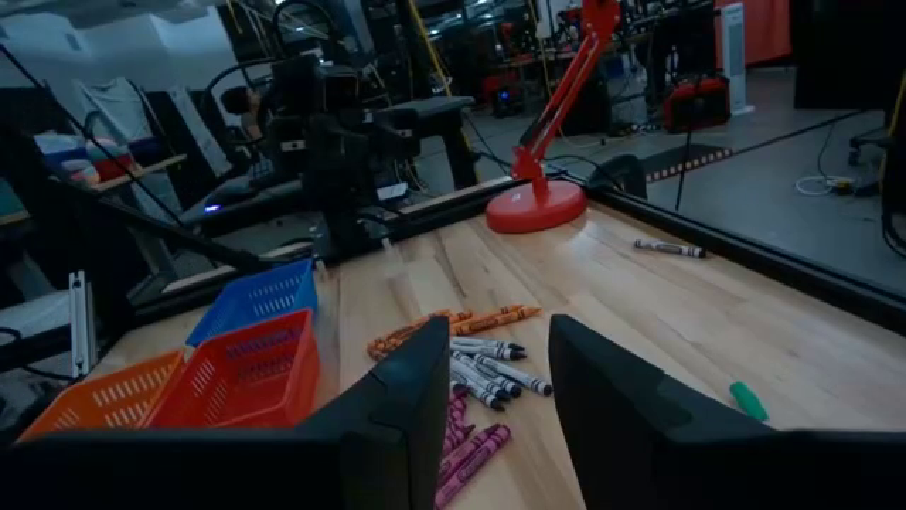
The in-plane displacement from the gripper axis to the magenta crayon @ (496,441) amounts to 1.3 centimetres right and 16.4 centimetres down.
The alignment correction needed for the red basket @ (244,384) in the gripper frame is 22.2 centimetres left and 21.7 centimetres down.
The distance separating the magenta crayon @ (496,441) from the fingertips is 22.0 centimetres.
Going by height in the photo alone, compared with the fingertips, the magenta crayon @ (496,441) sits lower.
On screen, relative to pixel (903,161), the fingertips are lower.
